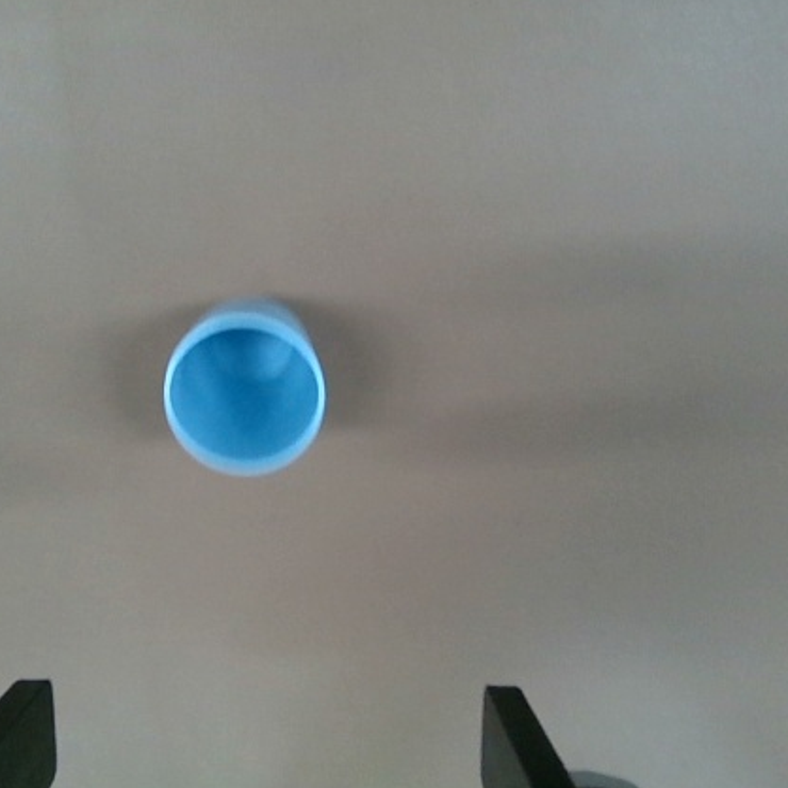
The in-plane displacement between the gripper axis and the light-blue cup at pixel 246,389 amounts to 3 cm to the left and 5 cm up.
The forward distance from the fingertips along the gripper's axis to the light-blue cup at pixel 246,389 is 30 cm.
